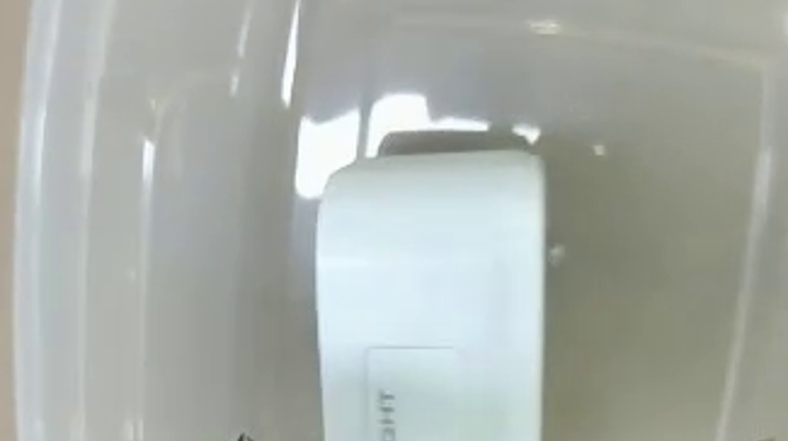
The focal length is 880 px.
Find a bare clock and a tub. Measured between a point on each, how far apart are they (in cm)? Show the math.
Bare clock: pixel (432, 415), depth ≈ 18.3 cm
Tub: pixel (103, 3), depth ≈ 15.0 cm
Offset across the image ≈ 10.1 cm
Depth offset = 18.3 − 15.0 = 3.3 cm
Distance = √(offset across the image² + depth offset²) = √(10.1² + 3.3²) = 10.6 cm
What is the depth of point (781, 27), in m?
0.235
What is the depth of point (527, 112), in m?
0.242
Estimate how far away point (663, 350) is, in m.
0.252
